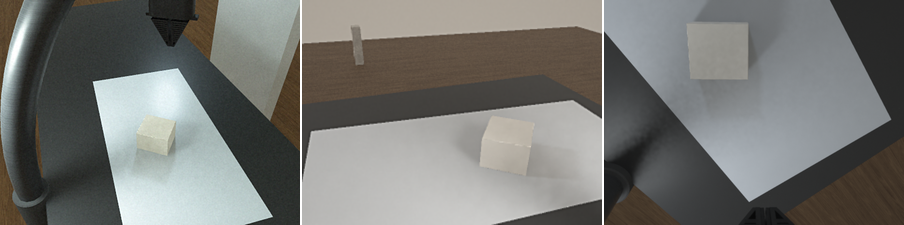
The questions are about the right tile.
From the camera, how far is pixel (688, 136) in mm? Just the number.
535
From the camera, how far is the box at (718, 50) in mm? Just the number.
416
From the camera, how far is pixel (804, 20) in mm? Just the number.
466
